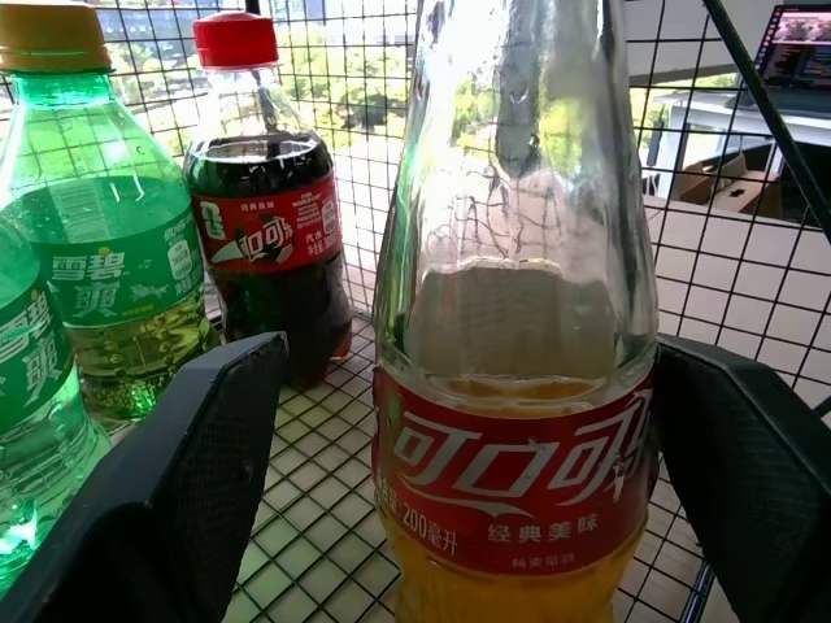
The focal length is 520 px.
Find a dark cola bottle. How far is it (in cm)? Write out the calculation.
Pixel: (257, 168)
Endpoints: (196, 214), (334, 183)
Span in the image = √((334 - 196)² + (214 - 183)²) = 141 px
True span ≈ 5.6 cm
Distance = focal length · true span / span in the image = 520 · 5.6 / 141 = 20.7 cm
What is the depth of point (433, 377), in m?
0.078
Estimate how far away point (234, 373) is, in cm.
7.5
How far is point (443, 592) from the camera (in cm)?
8.9
